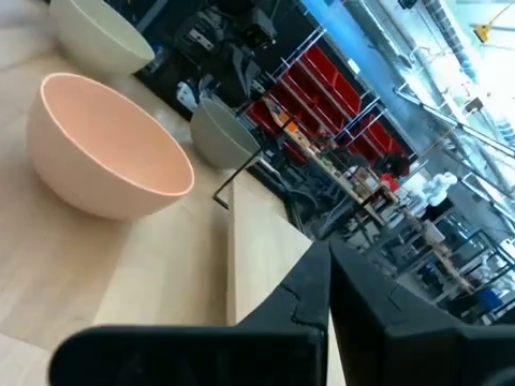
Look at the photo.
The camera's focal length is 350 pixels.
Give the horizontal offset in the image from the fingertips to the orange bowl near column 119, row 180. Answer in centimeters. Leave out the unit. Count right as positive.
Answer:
-14.0
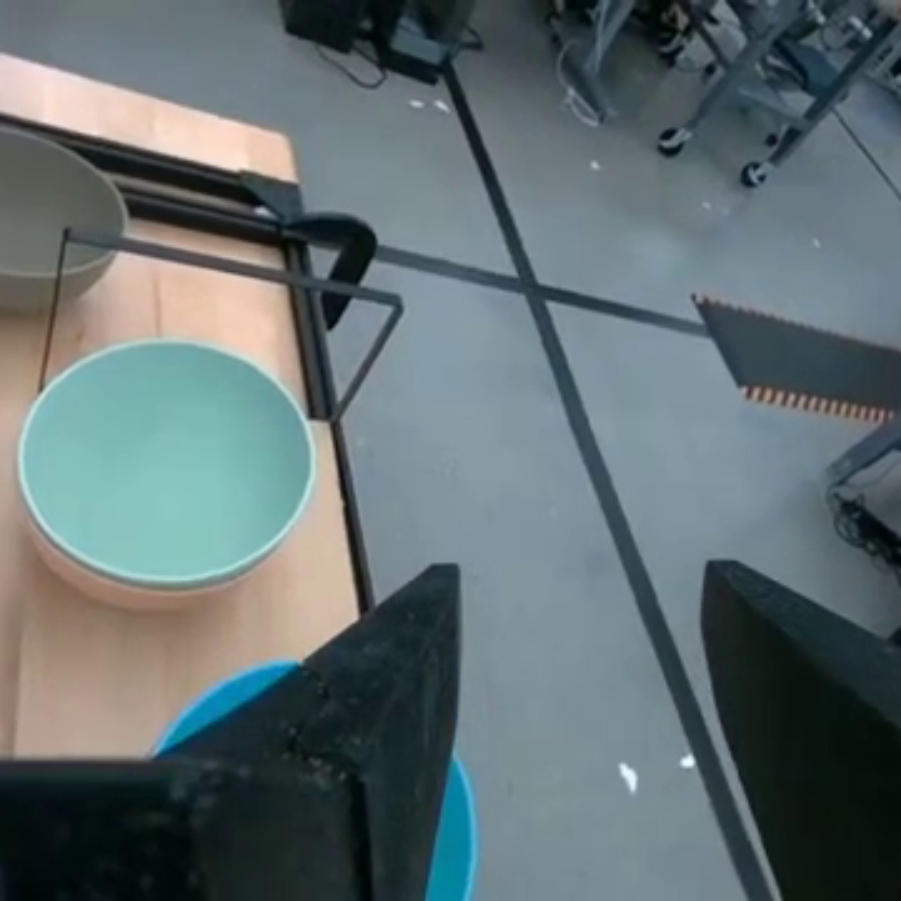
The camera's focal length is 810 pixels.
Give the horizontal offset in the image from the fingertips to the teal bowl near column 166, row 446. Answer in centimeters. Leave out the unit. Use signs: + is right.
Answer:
-21.0
